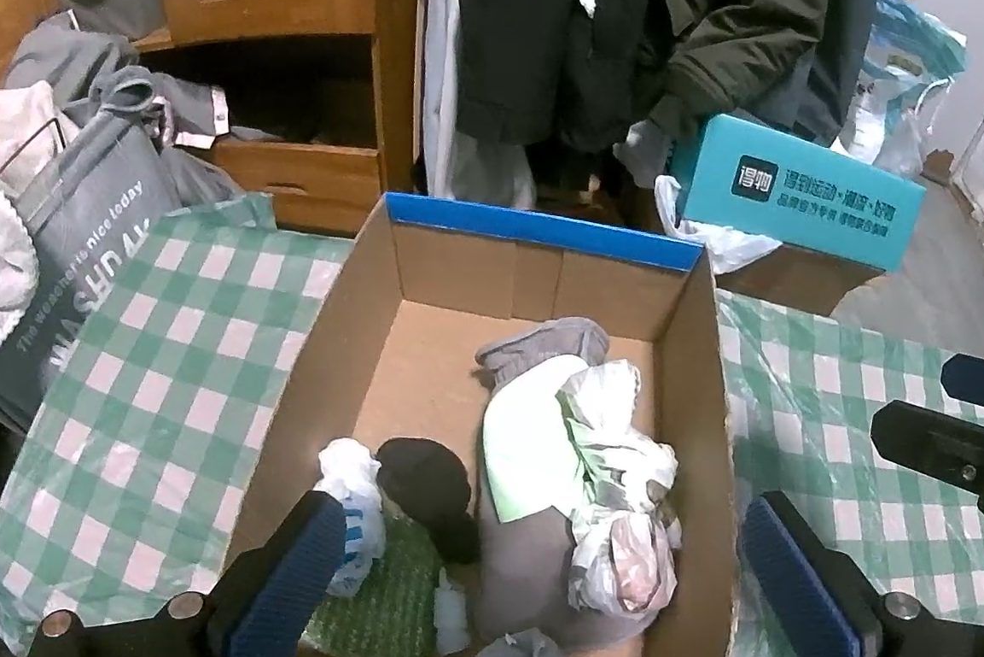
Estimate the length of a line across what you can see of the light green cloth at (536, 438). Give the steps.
True span ≈ 5.0 cm
Opposite edges: (482, 437), (570, 439)
Span in pixels = √((570 − 482)² + (439 − 437)²) = 88 px
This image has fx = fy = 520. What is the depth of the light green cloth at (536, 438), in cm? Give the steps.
Distance = focal length × true span ÷ span in pixels = 520 × 5.0 ÷ 88 = 29.5 cm
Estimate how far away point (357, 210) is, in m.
0.86
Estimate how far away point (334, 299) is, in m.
0.29
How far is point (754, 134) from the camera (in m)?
0.53
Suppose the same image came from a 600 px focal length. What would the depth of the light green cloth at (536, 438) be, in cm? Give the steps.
Distance = focal length × true span ÷ span in pixels = 600 × 5.0 ÷ 88 = 34.1 cm
